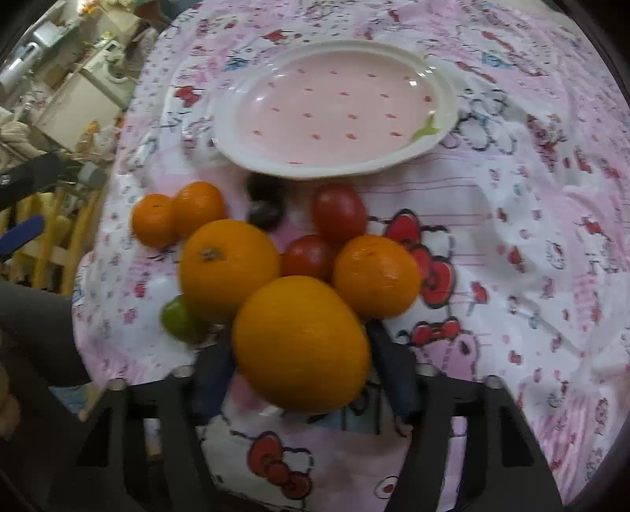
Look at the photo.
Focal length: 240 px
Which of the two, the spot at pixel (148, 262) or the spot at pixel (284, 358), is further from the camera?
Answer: spot at pixel (148, 262)
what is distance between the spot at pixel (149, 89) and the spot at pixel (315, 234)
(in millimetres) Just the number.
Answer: 423
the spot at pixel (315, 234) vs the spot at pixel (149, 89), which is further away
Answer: spot at pixel (149, 89)
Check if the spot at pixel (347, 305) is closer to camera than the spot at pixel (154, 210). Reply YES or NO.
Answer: YES
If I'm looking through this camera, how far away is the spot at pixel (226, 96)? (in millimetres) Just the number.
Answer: 181
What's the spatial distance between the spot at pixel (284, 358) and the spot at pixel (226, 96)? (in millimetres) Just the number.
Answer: 226
